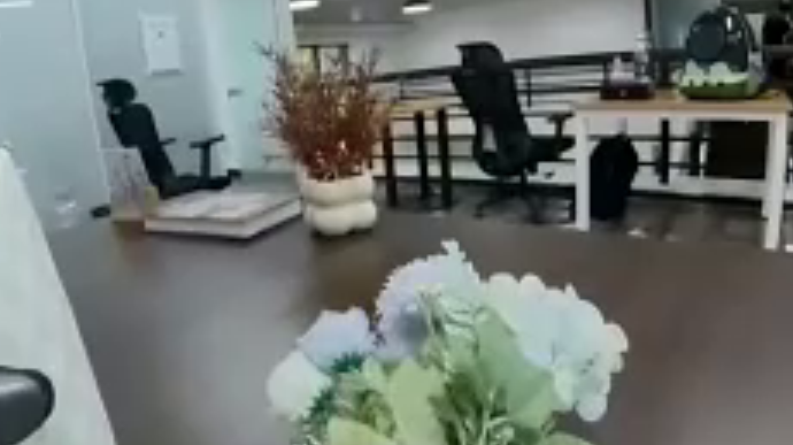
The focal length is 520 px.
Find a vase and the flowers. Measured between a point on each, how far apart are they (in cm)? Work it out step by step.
Vase: at (18, 336), depth ≈ 17.7 cm
Flowers: at (467, 360), depth ≈ 21.6 cm
Gap in the image plane ≈ 17.8 cm
Depth gap = 21.6 − 17.7 = 3.9 cm
Distance = √(gap in the image plane² + depth gap²) = √(17.8² + 3.9²) = 18.2 cm
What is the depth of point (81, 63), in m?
3.405
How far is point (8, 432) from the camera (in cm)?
14.4
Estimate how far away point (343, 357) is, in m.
0.264
